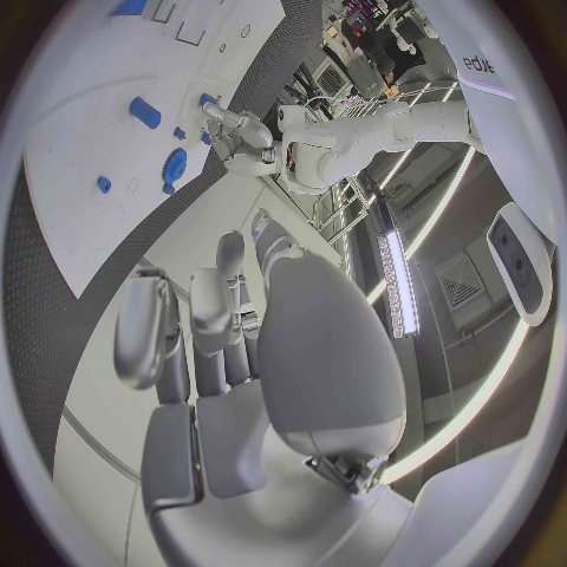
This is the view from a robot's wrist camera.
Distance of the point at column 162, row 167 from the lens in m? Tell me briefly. Around 0.21 m.
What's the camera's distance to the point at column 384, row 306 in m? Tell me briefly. Depth: 2.12 m.
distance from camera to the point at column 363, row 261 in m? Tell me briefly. Approximately 2.64 m.
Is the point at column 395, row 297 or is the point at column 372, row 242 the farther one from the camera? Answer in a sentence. It would be the point at column 372, row 242.
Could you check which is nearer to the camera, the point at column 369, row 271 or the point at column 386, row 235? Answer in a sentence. It looks like the point at column 386, row 235 is nearer.
